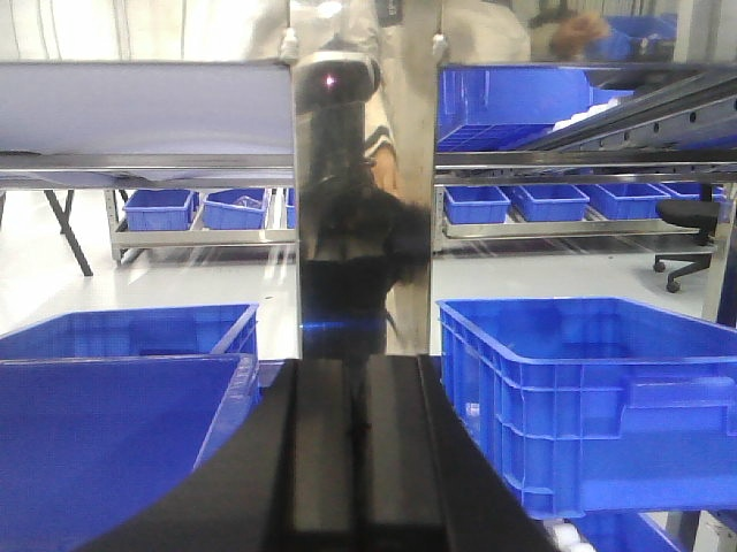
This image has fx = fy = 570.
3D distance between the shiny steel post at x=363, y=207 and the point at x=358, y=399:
5.3 in.
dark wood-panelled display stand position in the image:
Not in frame.
